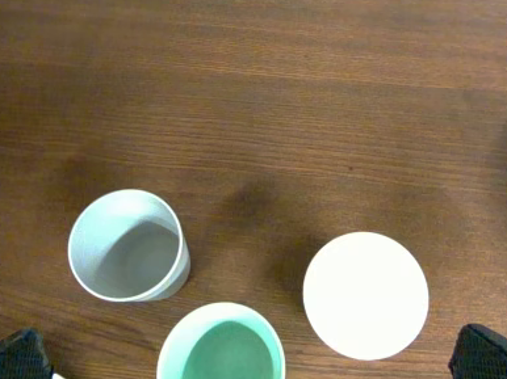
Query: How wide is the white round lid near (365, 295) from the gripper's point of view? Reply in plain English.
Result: It measures about 3.0 inches.
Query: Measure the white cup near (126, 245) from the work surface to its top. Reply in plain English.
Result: I'd say 3.4 inches.
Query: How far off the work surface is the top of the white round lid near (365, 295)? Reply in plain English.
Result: Its top is 3.4 inches up.
